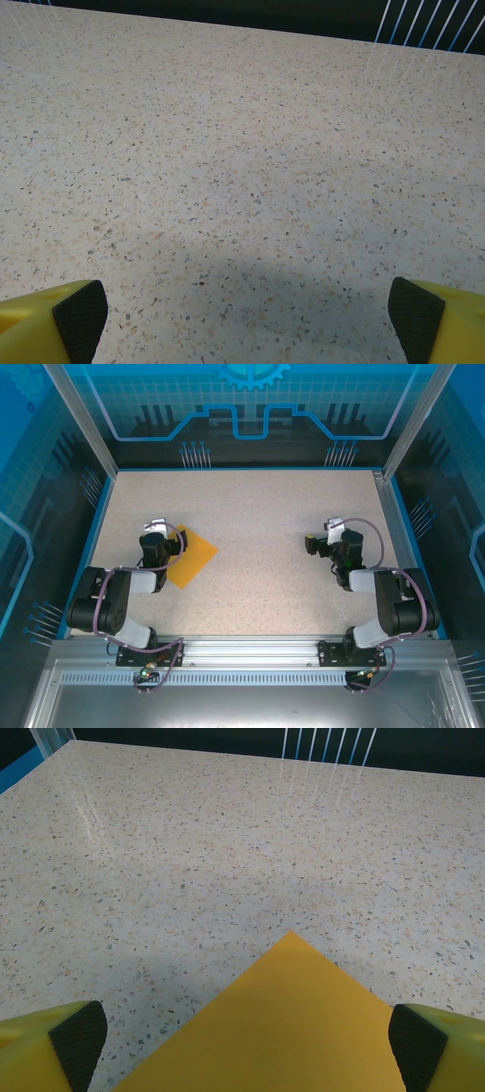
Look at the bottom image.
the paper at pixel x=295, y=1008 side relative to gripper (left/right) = right
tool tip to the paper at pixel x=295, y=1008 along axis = 61 millimetres
